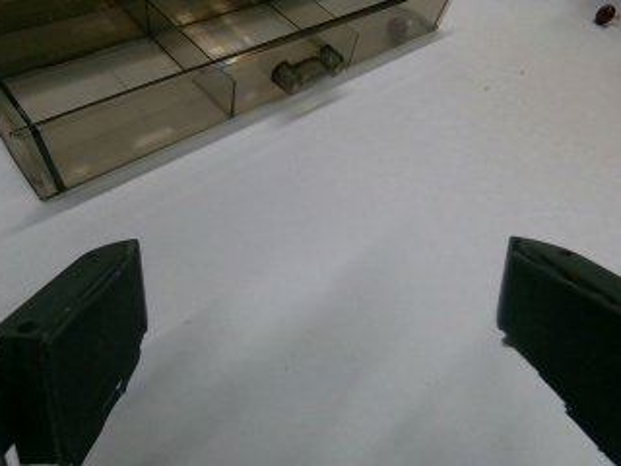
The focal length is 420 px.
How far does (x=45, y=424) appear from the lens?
0.06 metres

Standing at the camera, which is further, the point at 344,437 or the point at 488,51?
the point at 488,51

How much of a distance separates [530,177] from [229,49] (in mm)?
151

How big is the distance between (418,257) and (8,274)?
5.24 inches

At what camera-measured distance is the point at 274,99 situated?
0.19m

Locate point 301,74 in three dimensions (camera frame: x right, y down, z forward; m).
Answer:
(-0.004, -0.066, 0.175)

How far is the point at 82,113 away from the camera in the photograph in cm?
12.1

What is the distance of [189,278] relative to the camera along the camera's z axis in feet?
0.43

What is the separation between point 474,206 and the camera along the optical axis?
173mm

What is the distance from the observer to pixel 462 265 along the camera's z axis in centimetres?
15.5

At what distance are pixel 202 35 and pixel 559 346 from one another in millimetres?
200

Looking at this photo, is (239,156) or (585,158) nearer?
(239,156)

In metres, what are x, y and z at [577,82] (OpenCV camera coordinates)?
(0.148, -0.084, 0.246)

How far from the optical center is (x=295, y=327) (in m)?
0.13

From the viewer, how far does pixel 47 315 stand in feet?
0.19

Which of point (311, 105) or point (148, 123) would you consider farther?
point (311, 105)

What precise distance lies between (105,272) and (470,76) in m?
0.22

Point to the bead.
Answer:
[606,12]
